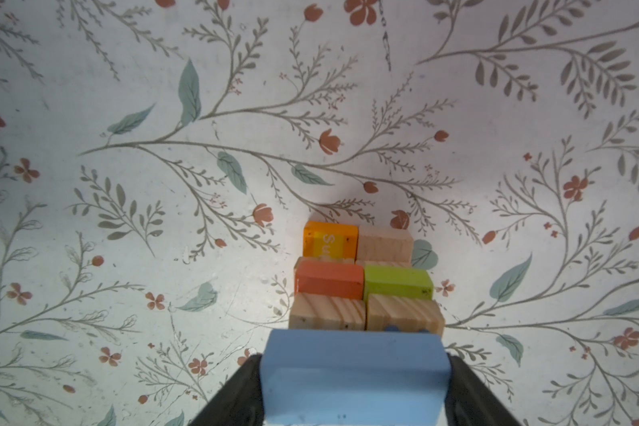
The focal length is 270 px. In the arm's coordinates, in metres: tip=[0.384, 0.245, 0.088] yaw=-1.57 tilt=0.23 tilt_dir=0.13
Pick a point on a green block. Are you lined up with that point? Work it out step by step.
Green block: at (398, 281)
Spot straight below the gripper: (352, 372)
Offset right in the picture: about 0.019 m
Offset up in the picture: about 0.020 m
Picture right, in the arm's axes = (cos(yaw), sin(yaw)) = (cos(-1.57), sin(-1.57)) = (0.001, -1.000)
Picture up, in the arm's axes = (-sin(yaw), cos(yaw)) = (1.000, 0.001)
Move = offset right * picture right + offset up * picture up = 0.019 * (0.001, -1.000) + 0.020 * (1.000, 0.001) = (0.020, -0.019) m
Goal = tip + move = (0.384, 0.245) + (0.020, -0.019) = (0.404, 0.226) m
Length of the move = sqrt(0.020^2 + (-0.019)^2) = 0.028 m
Lined up (within 0.02 m)? 0.028 >= 0.02, so no
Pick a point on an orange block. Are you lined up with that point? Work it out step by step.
Orange block: at (329, 241)
Spot straight below the gripper: (352, 372)
Offset right in the picture: about -0.013 m
Offset up in the picture: about 0.027 m
Picture right, in the arm's axes = (cos(yaw), sin(yaw)) = (cos(-1.57), sin(-1.57)) = (0.001, -1.000)
Picture up, in the arm's axes = (-sin(yaw), cos(yaw)) = (1.000, 0.001)
Move = offset right * picture right + offset up * picture up = -0.013 * (0.001, -1.000) + 0.027 * (1.000, 0.001) = (0.027, 0.013) m
Goal = tip + move = (0.384, 0.245) + (0.027, 0.013) = (0.411, 0.258) m
Length of the move = sqrt(0.027^2 + 0.013^2) = 0.030 m
Lined up (within 0.02 m)? 0.030 >= 0.02, so no
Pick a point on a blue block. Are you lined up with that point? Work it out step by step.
Blue block: at (348, 384)
Spot straight below the gripper: (352, 372)
Offset right in the picture: about 0.000 m
Offset up in the picture: about 0.004 m
Picture right, in the arm's axes = (cos(yaw), sin(yaw)) = (cos(-1.57), sin(-1.57)) = (0.001, -1.000)
Picture up, in the arm's axes = (-sin(yaw), cos(yaw)) = (1.000, 0.001)
Move = offset right * picture right + offset up * picture up = 0.000 * (0.001, -1.000) + 0.004 * (1.000, 0.001) = (0.004, 0.000) m
Goal = tip + move = (0.384, 0.245) + (0.004, 0.000) = (0.388, 0.245) m
Length of the move = sqrt(0.004^2 + 0.000^2) = 0.004 m
Lined up (within 0.02 m)? 0.004 < 0.02, so yes
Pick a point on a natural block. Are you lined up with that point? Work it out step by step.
Natural block: at (385, 243)
Spot straight below the gripper: (352, 372)
Offset right in the picture: about 0.016 m
Offset up in the picture: about 0.026 m
Picture right, in the arm's axes = (cos(yaw), sin(yaw)) = (cos(-1.57), sin(-1.57)) = (0.001, -1.000)
Picture up, in the arm's axes = (-sin(yaw), cos(yaw)) = (1.000, 0.001)
Move = offset right * picture right + offset up * picture up = 0.016 * (0.001, -1.000) + 0.026 * (1.000, 0.001) = (0.026, -0.016) m
Goal = tip + move = (0.384, 0.245) + (0.026, -0.016) = (0.410, 0.229) m
Length of the move = sqrt(0.026^2 + (-0.016)^2) = 0.031 m
Lined up (within 0.02 m)? 0.031 >= 0.02, so no
